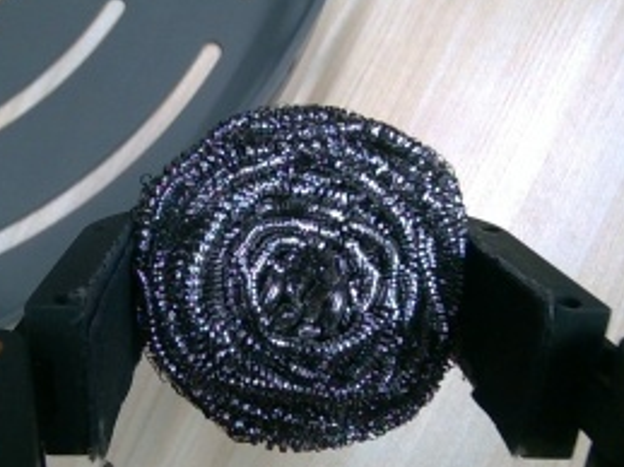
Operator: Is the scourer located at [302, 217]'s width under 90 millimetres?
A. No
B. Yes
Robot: B
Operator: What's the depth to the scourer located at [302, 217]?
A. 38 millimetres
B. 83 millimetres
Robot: B
